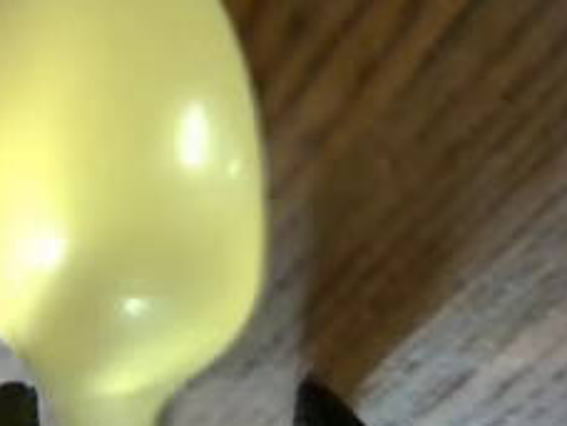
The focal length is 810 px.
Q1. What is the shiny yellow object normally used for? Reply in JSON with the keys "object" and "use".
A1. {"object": "spoon", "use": "eating or scooping food"}

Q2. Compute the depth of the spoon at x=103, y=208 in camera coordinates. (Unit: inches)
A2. 2.9

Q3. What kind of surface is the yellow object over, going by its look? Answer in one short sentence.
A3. The yellow object is over a brown surface with a wood-grain look.

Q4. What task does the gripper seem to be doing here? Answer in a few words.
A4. Picking up or placing a spoon

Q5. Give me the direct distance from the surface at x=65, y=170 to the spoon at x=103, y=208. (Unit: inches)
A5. 0.2

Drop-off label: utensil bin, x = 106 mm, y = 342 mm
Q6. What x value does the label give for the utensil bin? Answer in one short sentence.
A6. The label gives an x value of 106 mm for the utensil bin.

